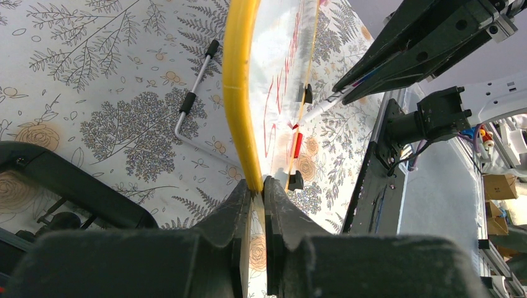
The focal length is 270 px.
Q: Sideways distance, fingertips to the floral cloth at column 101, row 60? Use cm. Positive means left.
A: 16.0
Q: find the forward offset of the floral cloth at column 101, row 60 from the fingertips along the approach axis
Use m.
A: 0.156
